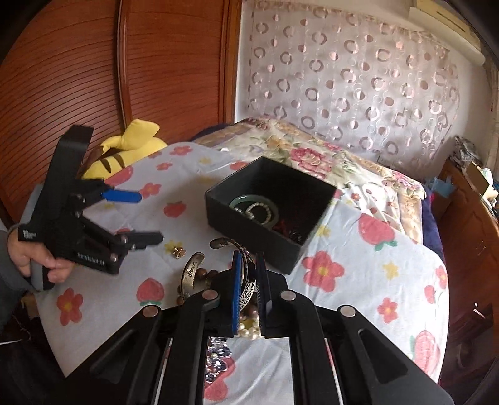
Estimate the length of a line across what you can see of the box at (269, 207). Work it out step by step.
Physical size ≈ 13.9 cm
Edge pixels: (222, 181), (311, 231)
Size in the image = sqrt((311 - 222)^2 + (231 - 181)^2) = 102 px
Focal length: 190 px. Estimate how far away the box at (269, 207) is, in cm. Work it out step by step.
Distance = focal length * physical size / size in the image = 190 * 13.9 / 102 = 25.9 cm
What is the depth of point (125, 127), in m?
0.69
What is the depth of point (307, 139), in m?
1.21
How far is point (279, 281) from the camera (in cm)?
9.3
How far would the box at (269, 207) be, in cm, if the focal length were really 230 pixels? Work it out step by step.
Distance = focal length * physical size / size in the image = 230 * 13.9 / 102 = 31.3 cm
